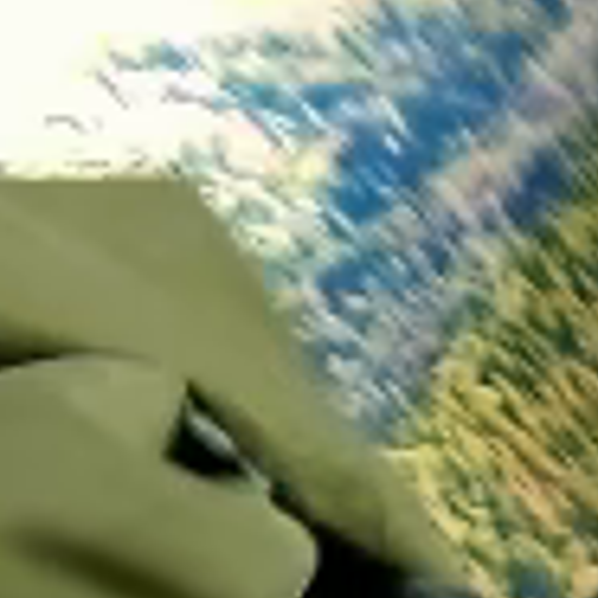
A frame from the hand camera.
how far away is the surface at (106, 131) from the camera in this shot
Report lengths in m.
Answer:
Approx. 0.485 metres
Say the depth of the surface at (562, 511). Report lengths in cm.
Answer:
Approx. 51.2 centimetres
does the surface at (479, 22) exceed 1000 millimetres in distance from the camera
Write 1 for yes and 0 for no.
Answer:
0
